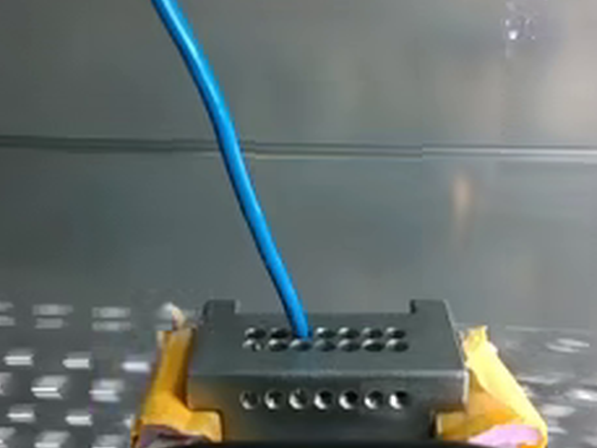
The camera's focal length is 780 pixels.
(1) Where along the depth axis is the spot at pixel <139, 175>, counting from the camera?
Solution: 0.238 m.
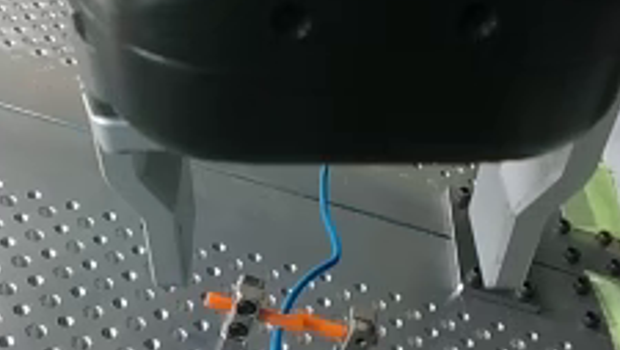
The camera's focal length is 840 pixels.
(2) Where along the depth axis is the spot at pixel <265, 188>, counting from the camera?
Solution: 0.499 m.
